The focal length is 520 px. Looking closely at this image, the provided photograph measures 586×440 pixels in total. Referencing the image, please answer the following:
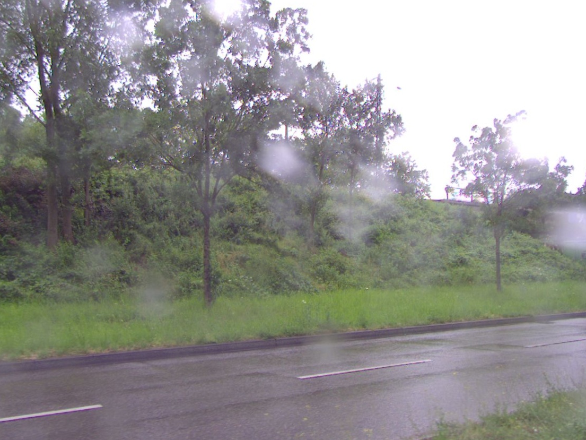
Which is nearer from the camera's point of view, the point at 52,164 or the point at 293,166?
the point at 293,166

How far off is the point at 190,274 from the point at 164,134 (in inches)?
261

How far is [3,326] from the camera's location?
944 cm

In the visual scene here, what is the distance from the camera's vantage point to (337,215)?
30349mm

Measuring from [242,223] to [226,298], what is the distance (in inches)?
304

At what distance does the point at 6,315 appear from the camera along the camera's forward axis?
11.1 m

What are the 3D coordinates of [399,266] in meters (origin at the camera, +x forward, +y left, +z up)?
(25.69, -4.92, -2.13)

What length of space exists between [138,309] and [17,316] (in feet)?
10.4

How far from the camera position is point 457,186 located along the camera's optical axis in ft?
87.6

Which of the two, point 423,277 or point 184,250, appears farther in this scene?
point 423,277

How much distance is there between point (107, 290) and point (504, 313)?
12.1 m

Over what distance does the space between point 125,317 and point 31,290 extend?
4.02 metres

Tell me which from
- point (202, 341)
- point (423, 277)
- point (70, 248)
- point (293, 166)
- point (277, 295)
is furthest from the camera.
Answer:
point (423, 277)

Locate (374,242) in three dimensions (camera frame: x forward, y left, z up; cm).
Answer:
(2636, -389, -109)

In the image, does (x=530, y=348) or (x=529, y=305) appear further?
(x=529, y=305)

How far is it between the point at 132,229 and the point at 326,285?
25.8 feet

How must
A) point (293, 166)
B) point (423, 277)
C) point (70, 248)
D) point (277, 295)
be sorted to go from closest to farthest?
point (293, 166) → point (277, 295) → point (70, 248) → point (423, 277)

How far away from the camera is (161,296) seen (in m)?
16.2

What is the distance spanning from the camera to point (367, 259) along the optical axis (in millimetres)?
25565

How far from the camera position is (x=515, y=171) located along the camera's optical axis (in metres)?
22.7

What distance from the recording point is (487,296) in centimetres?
2007

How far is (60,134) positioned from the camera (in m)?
18.3

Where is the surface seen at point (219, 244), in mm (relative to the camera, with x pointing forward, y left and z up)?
(21914, 3119, -1016)
